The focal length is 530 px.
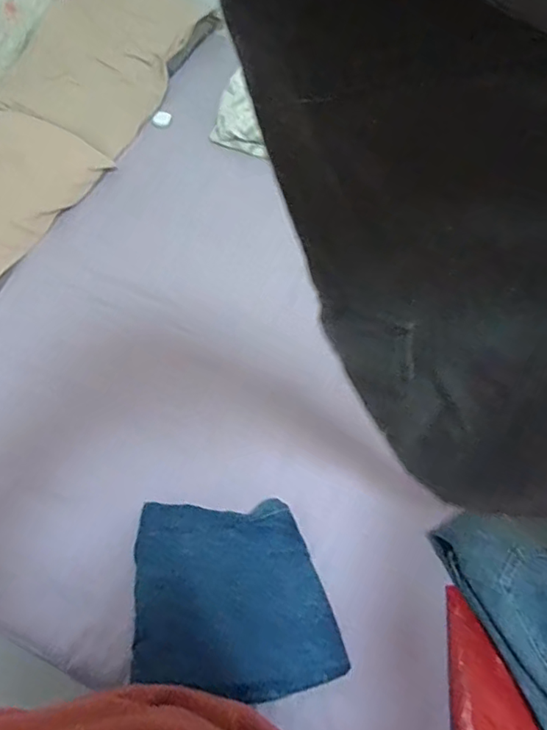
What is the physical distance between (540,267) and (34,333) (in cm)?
97.8

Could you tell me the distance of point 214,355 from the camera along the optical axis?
3.320 feet

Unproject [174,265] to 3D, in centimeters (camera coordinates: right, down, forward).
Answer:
(-21.0, -21.4, 110.6)

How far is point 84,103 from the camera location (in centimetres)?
124.8

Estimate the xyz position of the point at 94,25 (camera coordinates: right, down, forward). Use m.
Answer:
(-0.464, -0.881, 1.295)

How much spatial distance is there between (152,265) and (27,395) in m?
0.36

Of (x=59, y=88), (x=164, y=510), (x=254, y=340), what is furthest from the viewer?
(x=59, y=88)

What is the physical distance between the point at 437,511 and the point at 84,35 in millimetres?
1367

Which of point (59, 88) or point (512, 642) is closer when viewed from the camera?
point (512, 642)

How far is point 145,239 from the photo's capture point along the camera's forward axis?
1137 millimetres

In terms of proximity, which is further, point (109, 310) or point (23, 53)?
point (23, 53)

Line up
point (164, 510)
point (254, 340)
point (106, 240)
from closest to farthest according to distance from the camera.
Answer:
point (164, 510)
point (254, 340)
point (106, 240)

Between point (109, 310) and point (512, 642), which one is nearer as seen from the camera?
point (512, 642)

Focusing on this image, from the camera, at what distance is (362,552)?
33.43 inches

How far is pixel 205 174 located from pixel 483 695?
3.566 feet

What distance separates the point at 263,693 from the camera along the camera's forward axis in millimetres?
731

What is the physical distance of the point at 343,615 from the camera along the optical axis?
2.724 ft

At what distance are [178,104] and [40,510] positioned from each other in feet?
3.32

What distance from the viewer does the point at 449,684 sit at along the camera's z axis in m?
0.77

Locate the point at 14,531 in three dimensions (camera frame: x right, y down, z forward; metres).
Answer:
(-0.438, 0.278, 0.912)

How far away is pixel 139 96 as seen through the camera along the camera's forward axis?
1292mm

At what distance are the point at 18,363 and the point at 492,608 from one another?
903mm

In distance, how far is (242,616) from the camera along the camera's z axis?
2.539 ft
